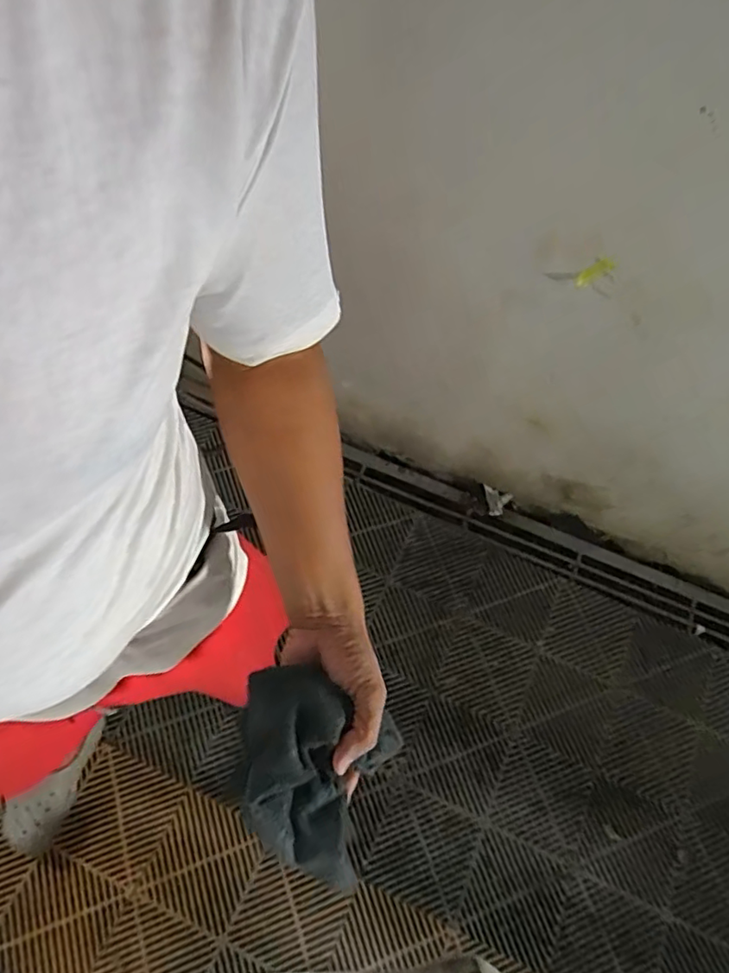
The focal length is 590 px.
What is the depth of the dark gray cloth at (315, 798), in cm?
46.7
